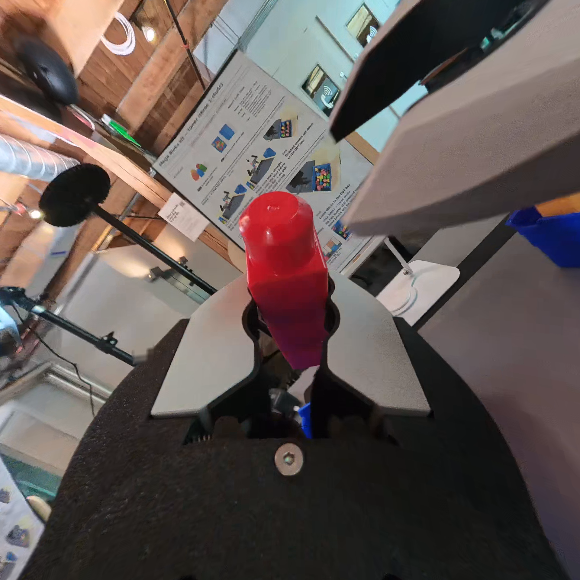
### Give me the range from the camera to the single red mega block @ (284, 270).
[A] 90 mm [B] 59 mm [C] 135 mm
[A] 90 mm

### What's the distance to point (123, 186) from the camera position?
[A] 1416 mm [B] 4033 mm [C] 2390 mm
[B] 4033 mm

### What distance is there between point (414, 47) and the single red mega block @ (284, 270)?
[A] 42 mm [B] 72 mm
[B] 72 mm

